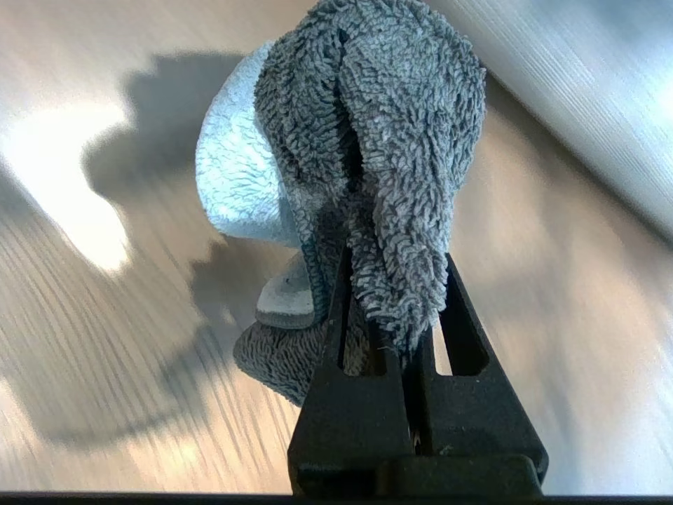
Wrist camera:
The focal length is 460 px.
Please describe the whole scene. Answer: A black two-fingered gripper is pinching a bunched-up, fluffy grey cloth with a pale blue-white part showing on its left. Below is a light wood-grain surface with shadows and a bright patch of glare on the left. A shiny silvery object crosses the upper right corner.
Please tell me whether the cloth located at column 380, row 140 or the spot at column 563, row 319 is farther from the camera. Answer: the spot at column 563, row 319
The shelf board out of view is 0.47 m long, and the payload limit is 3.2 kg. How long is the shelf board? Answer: 0.47 m
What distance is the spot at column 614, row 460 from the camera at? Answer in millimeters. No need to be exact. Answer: 468 millimetres
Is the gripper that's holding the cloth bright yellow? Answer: No, the gripper is black.
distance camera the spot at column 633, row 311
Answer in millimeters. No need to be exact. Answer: 428 millimetres
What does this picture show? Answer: A black gripper holds a crumpled grey fluffy cloth over a light wood-grain surface.
